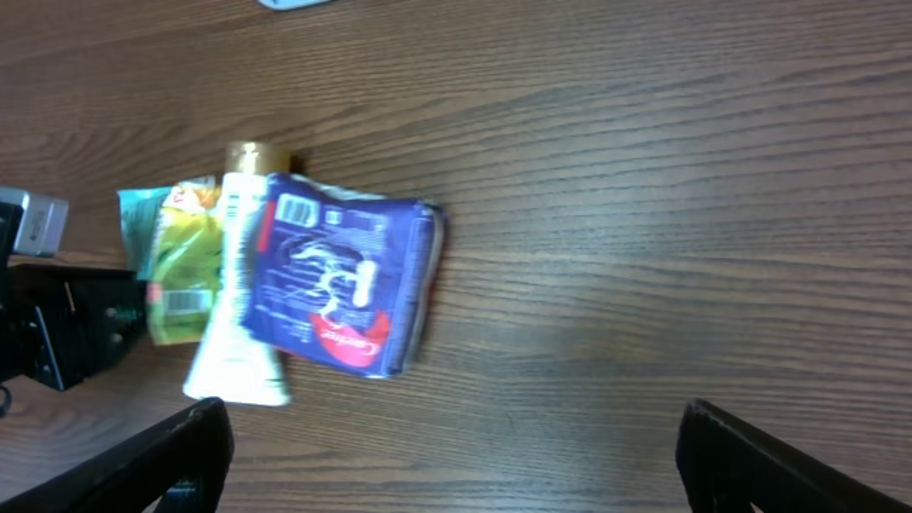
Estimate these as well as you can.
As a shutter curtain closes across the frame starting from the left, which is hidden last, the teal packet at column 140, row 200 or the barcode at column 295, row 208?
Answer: the barcode
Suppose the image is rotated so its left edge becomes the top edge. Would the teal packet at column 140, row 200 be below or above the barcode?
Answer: above
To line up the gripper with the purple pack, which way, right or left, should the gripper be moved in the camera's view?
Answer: left
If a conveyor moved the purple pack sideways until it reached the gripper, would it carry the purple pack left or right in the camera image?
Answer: right
